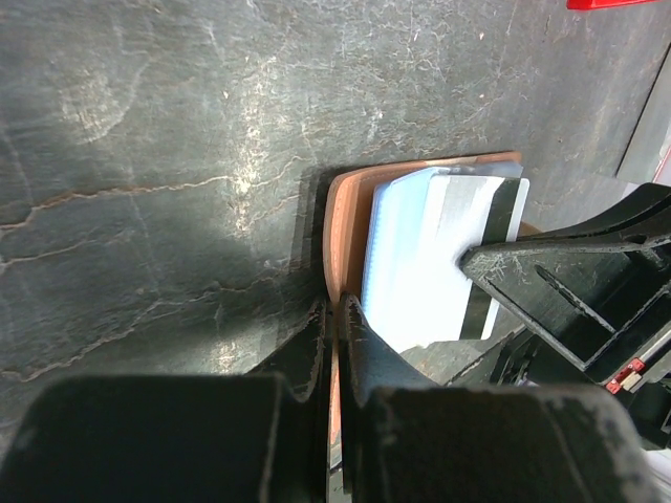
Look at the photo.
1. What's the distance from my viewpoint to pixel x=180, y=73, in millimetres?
84 mm
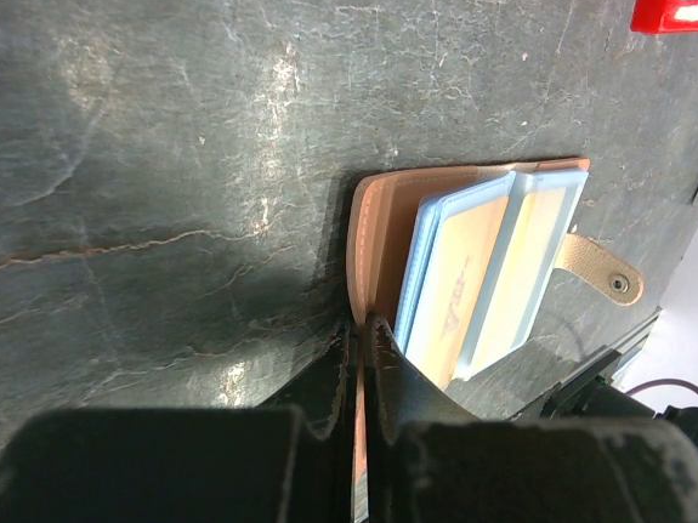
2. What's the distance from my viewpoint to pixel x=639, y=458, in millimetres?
31 mm
